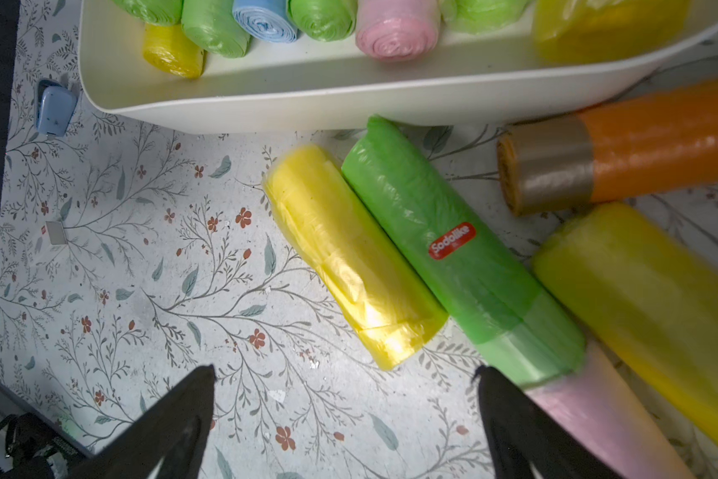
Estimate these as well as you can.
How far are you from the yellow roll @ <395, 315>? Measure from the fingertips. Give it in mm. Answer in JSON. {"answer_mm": 59}
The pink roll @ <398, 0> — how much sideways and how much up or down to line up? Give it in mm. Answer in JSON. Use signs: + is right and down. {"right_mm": 26, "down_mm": -119}
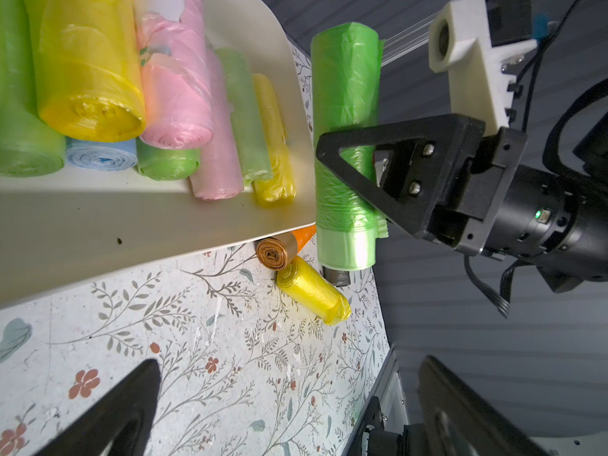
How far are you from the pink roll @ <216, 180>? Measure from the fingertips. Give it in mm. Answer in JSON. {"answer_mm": 186}
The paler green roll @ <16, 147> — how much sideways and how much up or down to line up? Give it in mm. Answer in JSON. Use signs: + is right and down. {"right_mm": -135, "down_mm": -61}
